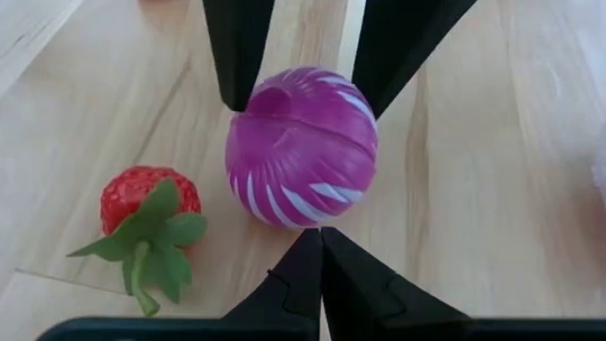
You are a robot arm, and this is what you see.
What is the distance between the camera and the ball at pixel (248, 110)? Approximately 11.3 centimetres.
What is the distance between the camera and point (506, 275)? Approximately 13.8 centimetres.
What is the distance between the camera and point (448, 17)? Approximately 12.1 centimetres.
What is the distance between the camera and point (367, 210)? Approximately 14.5 centimetres.
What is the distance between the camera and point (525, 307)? Approximately 13.2 centimetres.
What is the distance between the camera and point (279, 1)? Approximately 21.3 centimetres.
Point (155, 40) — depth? Approximately 18.2 centimetres.
